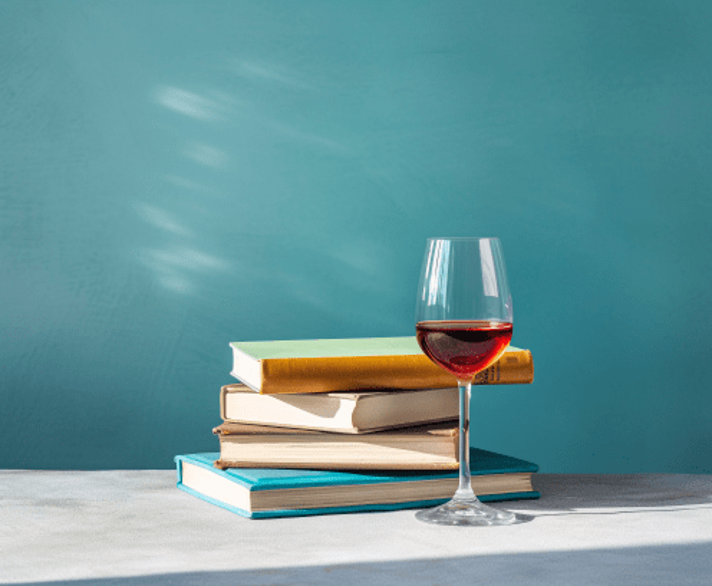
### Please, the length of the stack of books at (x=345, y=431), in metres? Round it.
0.27 metres

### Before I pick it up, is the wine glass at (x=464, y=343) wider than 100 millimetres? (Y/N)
N

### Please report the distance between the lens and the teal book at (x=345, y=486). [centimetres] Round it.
108 centimetres

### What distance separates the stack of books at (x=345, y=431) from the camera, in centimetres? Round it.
109 centimetres

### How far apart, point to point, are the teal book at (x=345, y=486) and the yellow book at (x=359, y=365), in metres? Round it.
0.09 metres

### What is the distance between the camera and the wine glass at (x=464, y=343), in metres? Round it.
1.05 metres

